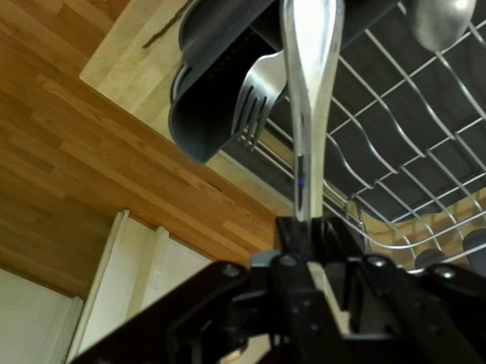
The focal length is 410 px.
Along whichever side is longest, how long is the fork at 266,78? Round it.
2 in
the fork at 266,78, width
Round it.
1 in
